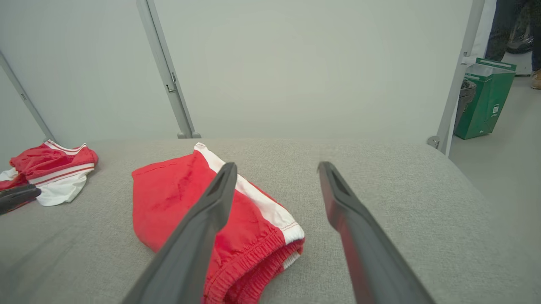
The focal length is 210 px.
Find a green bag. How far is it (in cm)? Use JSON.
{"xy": [491, 73], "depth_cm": 93.1}
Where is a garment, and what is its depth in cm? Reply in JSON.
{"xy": [260, 239], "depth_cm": 19.2}
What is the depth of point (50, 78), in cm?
87.7
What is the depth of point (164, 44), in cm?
71.2
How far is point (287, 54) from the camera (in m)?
0.64
